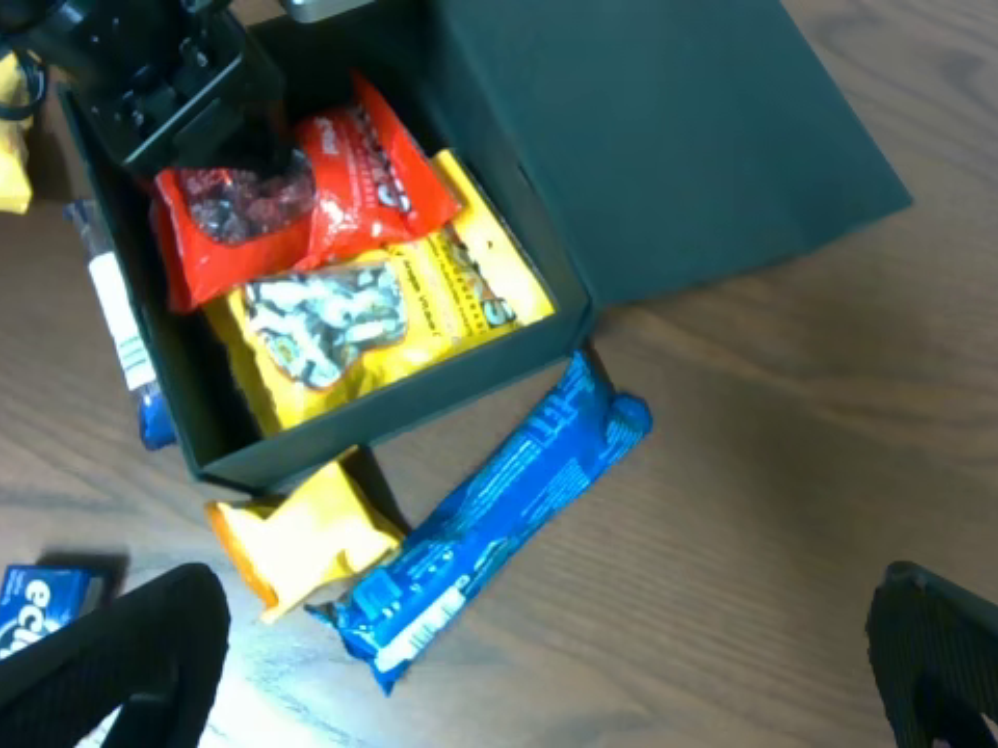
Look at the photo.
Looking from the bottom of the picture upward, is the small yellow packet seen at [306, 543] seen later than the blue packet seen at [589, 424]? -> No
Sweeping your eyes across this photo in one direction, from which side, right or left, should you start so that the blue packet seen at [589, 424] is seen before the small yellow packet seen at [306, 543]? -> Right
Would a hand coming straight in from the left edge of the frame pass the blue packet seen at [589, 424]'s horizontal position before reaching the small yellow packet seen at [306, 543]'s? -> No
